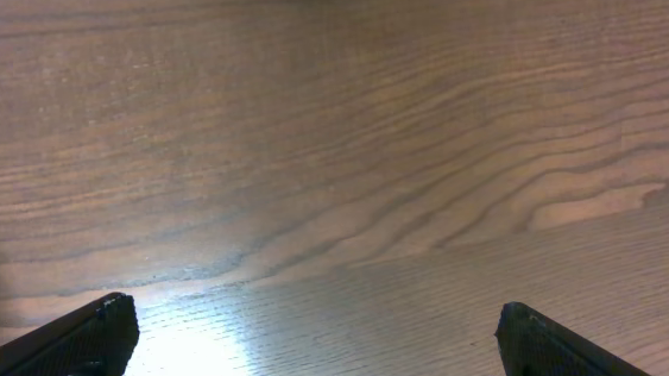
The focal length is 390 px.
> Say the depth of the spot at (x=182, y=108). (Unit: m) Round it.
0.26 meters.
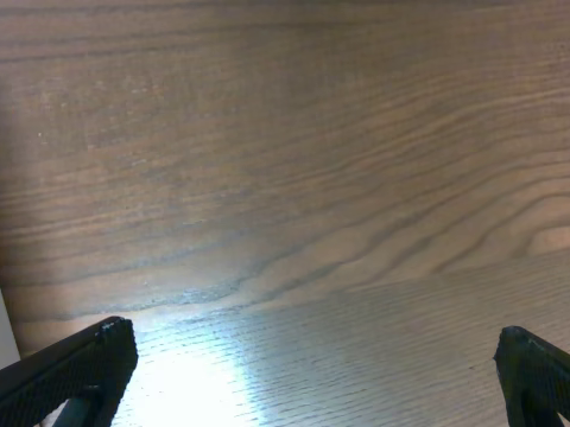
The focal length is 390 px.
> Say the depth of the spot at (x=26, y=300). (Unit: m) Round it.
0.28 meters.
